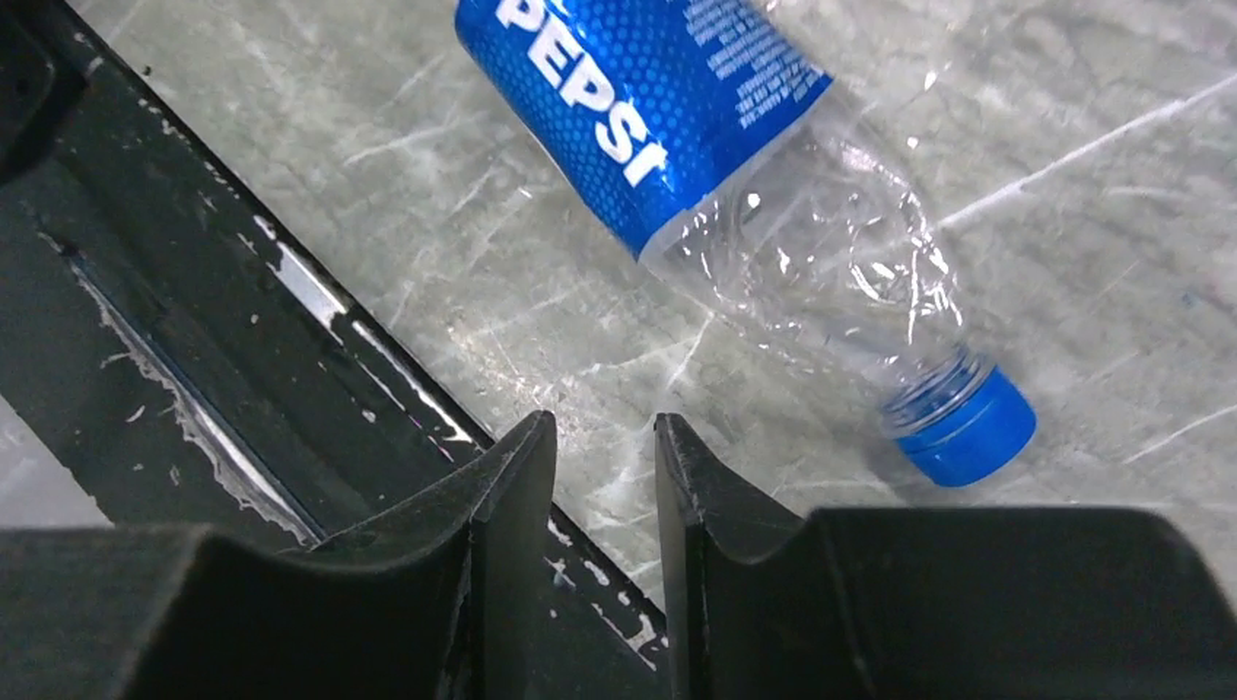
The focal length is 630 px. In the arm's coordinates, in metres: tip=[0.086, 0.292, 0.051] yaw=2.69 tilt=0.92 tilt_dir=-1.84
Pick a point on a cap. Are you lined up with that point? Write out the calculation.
Cap: at (967, 444)
Where the gripper would land if lowered straight down: (642, 414)
Offset right in the image ≈ 0.083 m
Offset up in the image ≈ -0.004 m
Image right, in the arm's axes = (cos(yaw), sin(yaw)) = (cos(2.69), sin(2.69)) = (-0.900, 0.436)
Image up, in the arm's axes = (-sin(yaw), cos(yaw)) = (-0.436, -0.900)
Move = offset right × image right + offset up × image up = 0.083 × (-0.900, 0.436) + (-0.004) × (-0.436, -0.900) = (-0.073, 0.040) m
Goal = tip + move = (0.086, 0.292) + (-0.073, 0.040) = (0.013, 0.332) m
Distance to move = √((-0.073)² + 0.040²) = 0.083 m
Lined up (within 0.02 m)? 0.083 ≥ 0.02, so no
